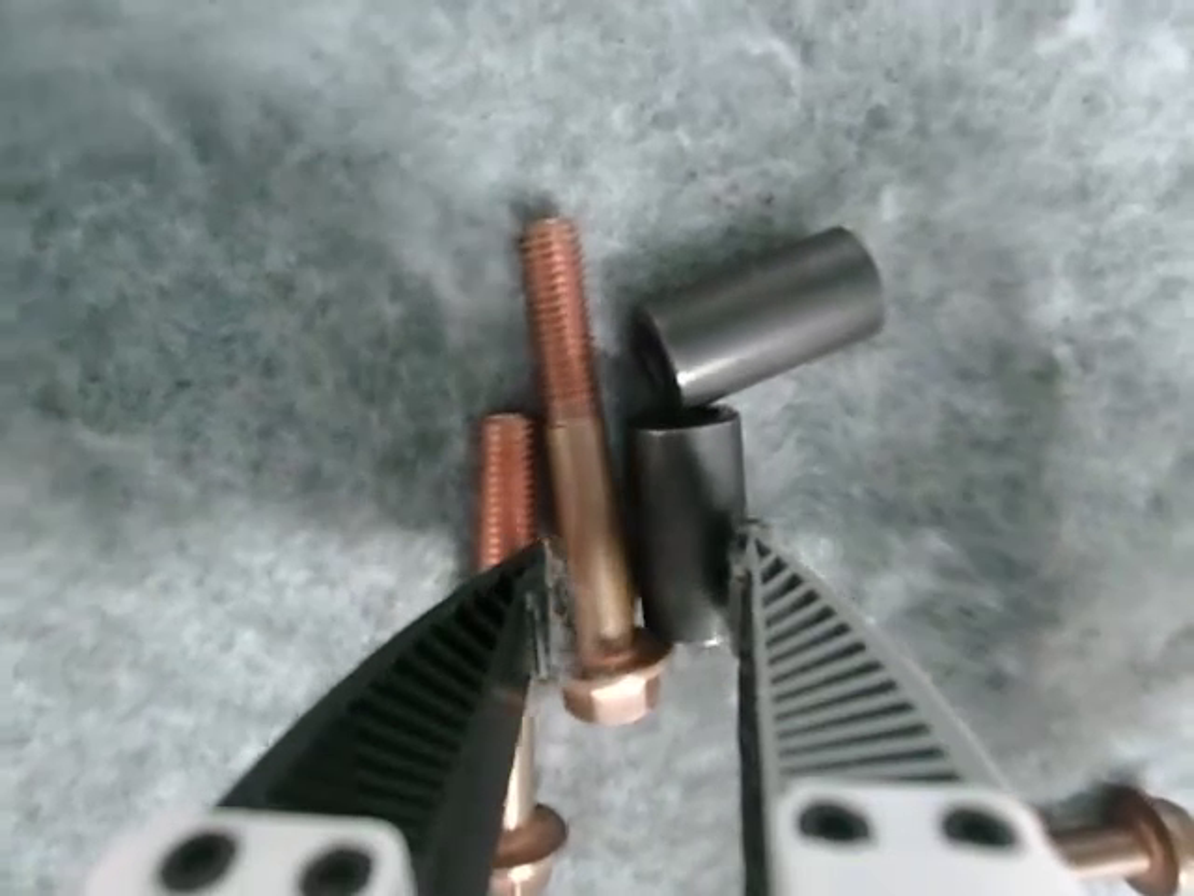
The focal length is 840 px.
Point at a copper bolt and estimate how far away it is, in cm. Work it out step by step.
Position in the image: (575, 504)
Edges: (572, 223), (620, 723)
Apparent size = sqrt((620 - 572)^2 + (723 - 223)^2) = 502 px
Physical size ≈ 7.4 cm
Depth = focal length * physical size / apparent size = 840 * 7.4 / 502 = 12.4 cm
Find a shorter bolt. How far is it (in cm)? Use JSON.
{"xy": [506, 490], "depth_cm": 12.5}
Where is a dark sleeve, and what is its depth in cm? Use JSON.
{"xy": [687, 527], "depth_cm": 12.1}
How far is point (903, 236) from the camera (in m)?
0.135
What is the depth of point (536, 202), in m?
0.123
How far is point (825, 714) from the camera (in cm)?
8.7
